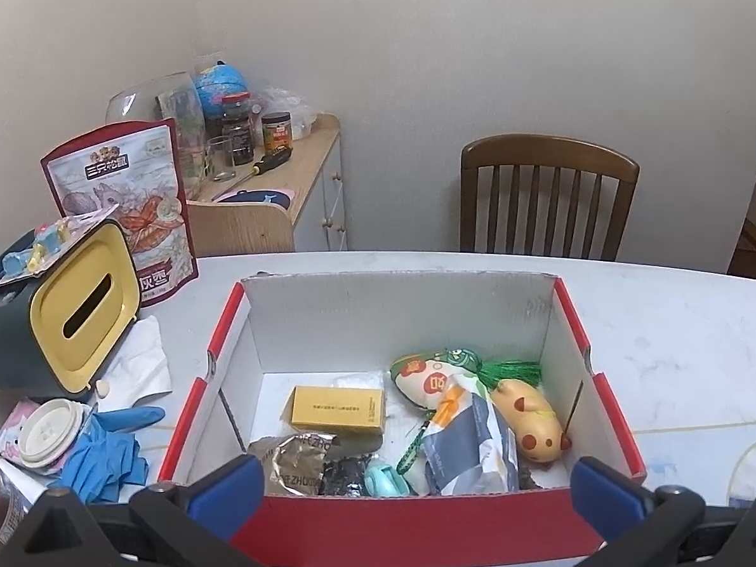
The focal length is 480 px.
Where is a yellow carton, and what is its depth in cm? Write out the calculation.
Pixel: (319, 408)
Endpoints: (291, 408), (384, 411)
Size in pixels = √((384 − 291)² + (411 − 408)²) = 93 px
Actual size ≈ 7.2 cm
Depth = focal length × actual size ÷ size in pixels = 480 × 7.2 ÷ 93 = 37.2 cm
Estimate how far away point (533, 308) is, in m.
0.415
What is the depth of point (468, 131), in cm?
111.8
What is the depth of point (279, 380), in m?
0.444
